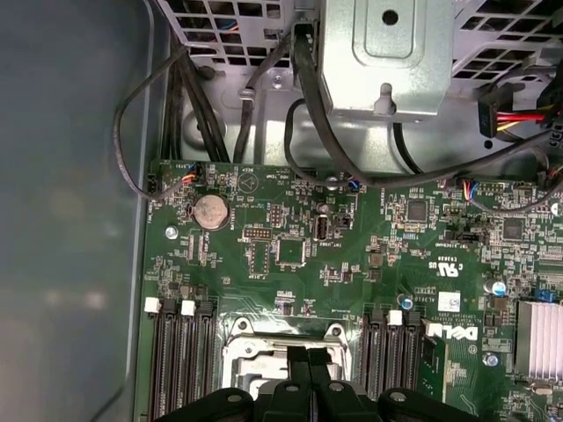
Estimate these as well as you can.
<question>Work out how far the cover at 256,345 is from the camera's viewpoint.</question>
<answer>Depth: 7.9 in.</answer>
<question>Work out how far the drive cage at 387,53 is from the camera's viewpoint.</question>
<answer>Depth: 5.0 in.</answer>
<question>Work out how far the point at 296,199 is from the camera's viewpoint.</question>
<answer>Depth: 8.2 in.</answer>
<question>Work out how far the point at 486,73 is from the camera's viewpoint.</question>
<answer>Depth: 8.1 in.</answer>
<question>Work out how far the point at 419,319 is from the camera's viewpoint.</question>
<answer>Depth: 7.4 in.</answer>
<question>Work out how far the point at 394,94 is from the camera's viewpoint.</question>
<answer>Depth: 5.0 in.</answer>
